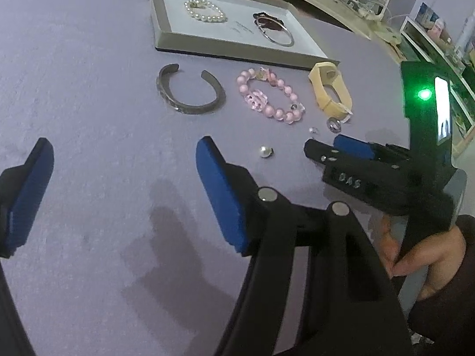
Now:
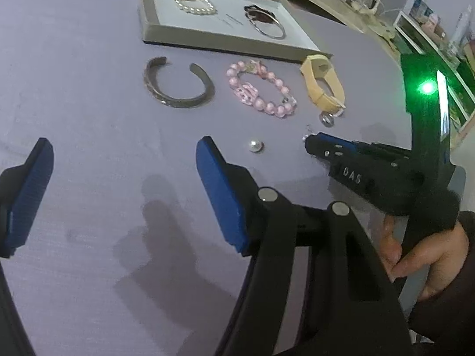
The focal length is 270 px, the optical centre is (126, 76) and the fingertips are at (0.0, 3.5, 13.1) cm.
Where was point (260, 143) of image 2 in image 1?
[269, 149]
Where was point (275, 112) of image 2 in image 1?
[284, 118]
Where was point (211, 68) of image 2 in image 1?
[222, 75]
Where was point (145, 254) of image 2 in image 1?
[152, 258]
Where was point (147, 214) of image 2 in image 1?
[154, 219]
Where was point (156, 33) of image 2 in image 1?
[168, 40]
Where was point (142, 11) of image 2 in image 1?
[155, 18]
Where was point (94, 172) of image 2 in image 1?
[104, 177]
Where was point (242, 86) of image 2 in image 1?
[252, 93]
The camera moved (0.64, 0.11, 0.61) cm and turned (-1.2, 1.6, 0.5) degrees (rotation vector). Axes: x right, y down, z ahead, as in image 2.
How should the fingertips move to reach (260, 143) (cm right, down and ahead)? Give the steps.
Same point in image 1: (269, 149)
Lens distortion: too large to triangulate
Depth ≈ 21.5 cm
Right of the camera ≈ 12.0 cm
Down from the camera ≈ 6.0 cm
From the fingertips = (right, down, depth) - fingertips = (12.0, 6.0, 21.5) - (0.0, 3.5, 13.1) = (12.0, 2.5, 8.4) cm
Would closing now pinch that exact spot? no
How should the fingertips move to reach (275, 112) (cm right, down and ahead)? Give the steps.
Same point in image 1: (284, 118)
Lens distortion: too large to triangulate
Depth ≈ 25.2 cm
Right of the camera ≈ 15.8 cm
Down from the camera ≈ 3.8 cm
From the fingertips = (right, down, depth) - fingertips = (15.8, 3.8, 25.2) - (0.0, 3.5, 13.1) = (15.8, 0.3, 12.1) cm
Would closing now pinch that exact spot? no
